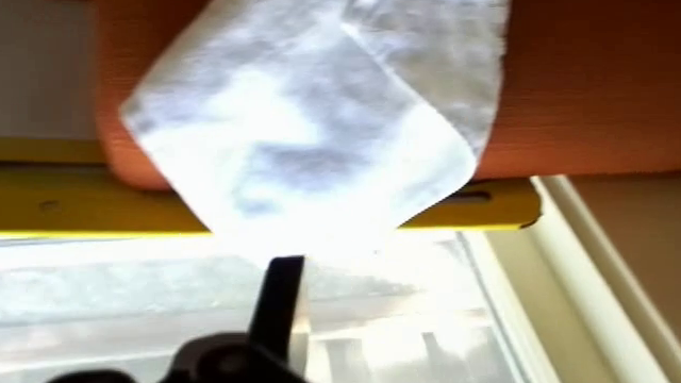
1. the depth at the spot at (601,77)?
479mm
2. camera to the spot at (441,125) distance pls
431mm
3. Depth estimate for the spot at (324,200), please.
444mm
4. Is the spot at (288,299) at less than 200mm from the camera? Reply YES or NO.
YES
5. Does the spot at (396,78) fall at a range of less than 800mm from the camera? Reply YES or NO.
YES
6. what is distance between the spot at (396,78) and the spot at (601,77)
143mm
